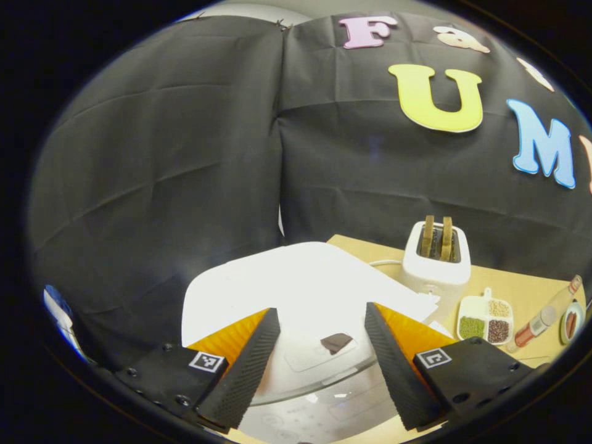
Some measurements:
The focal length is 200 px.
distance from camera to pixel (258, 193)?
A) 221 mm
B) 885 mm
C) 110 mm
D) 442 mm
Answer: B
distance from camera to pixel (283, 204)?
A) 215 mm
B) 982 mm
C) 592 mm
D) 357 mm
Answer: B
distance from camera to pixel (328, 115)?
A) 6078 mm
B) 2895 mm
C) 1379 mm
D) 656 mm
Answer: D
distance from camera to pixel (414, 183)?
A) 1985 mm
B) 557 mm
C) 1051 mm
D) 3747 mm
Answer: B
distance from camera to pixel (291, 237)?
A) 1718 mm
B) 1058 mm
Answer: B
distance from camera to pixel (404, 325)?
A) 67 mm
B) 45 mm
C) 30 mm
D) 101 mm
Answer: D
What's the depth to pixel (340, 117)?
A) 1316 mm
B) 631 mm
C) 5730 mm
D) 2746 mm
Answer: B
